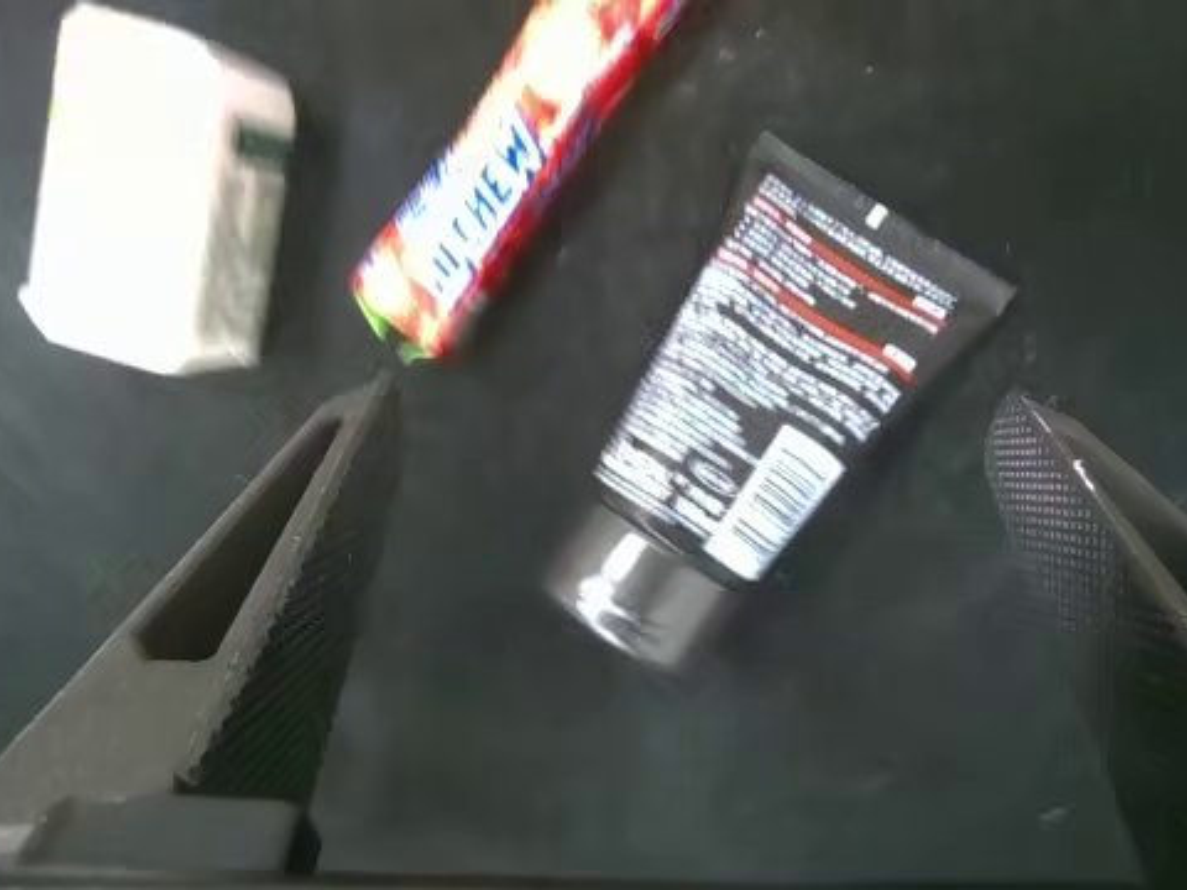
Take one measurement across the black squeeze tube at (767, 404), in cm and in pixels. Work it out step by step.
Actual span ~ 12.9 cm
Edge pixels: (616, 646), (890, 211)
Span in pixels = sqrt((890 - 616)**2 + (646 - 211)**2) = 514 px
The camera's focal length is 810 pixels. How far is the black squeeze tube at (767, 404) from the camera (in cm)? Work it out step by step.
Depth = focal length * actual span / span in pixels = 810 * 12.9 / 514 = 20.3 cm
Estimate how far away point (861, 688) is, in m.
0.23
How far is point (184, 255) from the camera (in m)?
0.20
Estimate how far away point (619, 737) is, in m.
0.25
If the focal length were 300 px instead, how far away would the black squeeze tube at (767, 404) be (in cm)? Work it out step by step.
Depth = focal length * actual span / span in pixels = 300 * 12.9 / 514 = 7.5 cm
